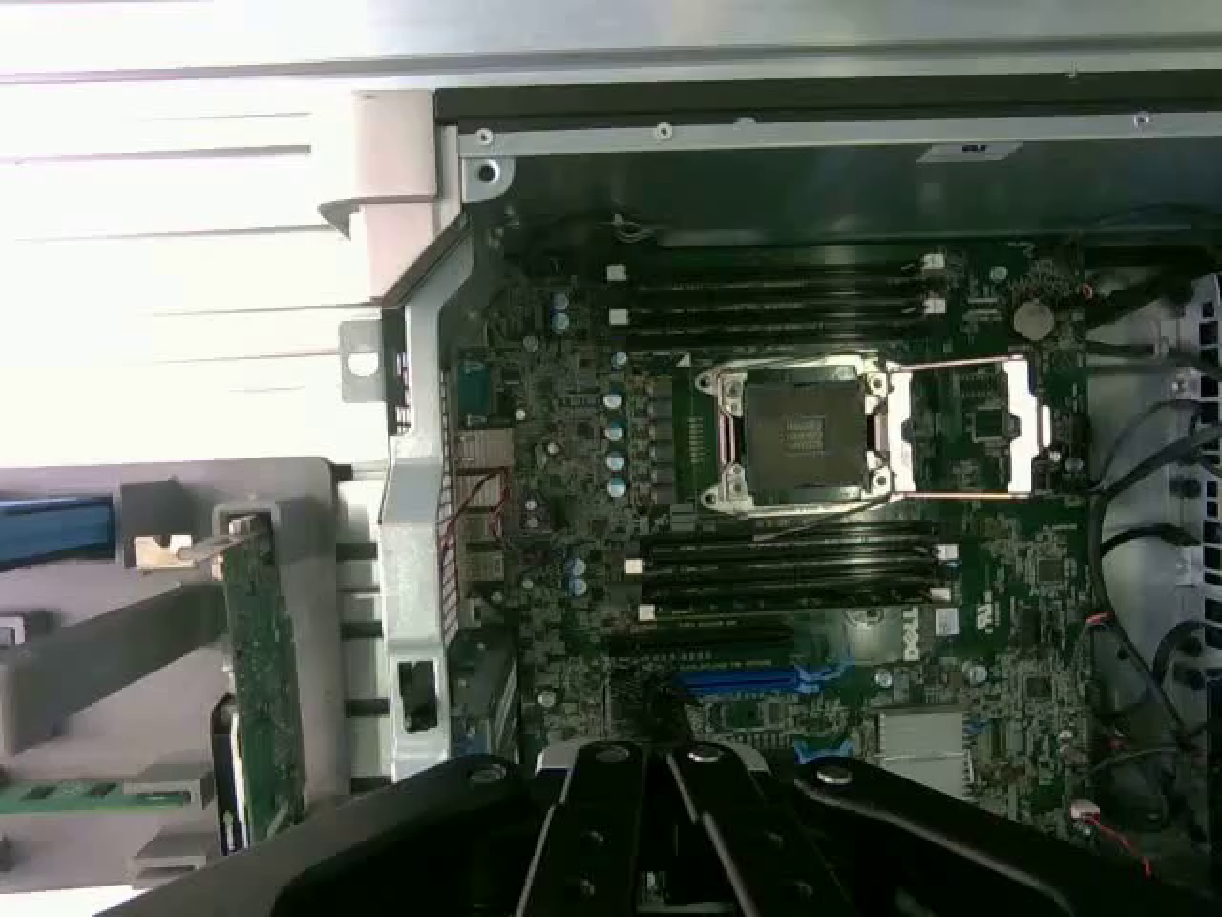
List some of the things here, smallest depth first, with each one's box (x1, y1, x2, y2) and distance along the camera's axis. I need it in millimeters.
1. blue plastic part: [0, 497, 115, 571]; 283 mm
2. green circuit board: [221, 531, 306, 842]; 315 mm
3. black cable: [1086, 426, 1222, 745]; 337 mm
4. black RAM slot: [632, 267, 928, 298]; 356 mm
5. black RAM slot: [630, 300, 922, 331]; 357 mm
6. black RAM slot: [628, 317, 928, 352]; 357 mm
7. blue plastic part: [682, 659, 853, 697]; 360 mm
8. black RAM slot: [642, 535, 934, 571]; 361 mm
9. black RAM slot: [643, 550, 936, 592]; 361 mm
10. black RAM slot: [643, 560, 939, 604]; 361 mm
11. black RAM slot: [653, 577, 936, 621]; 362 mm
12. black cable: [1151, 619, 1205, 682]; 365 mm
13. green circuit board: [449, 243, 1090, 833]; 367 mm
14. black cable: [1086, 273, 1193, 329]; 376 mm
15. black cable: [1085, 340, 1222, 382]; 380 mm
16. black cable: [1102, 523, 1199, 556]; 380 mm

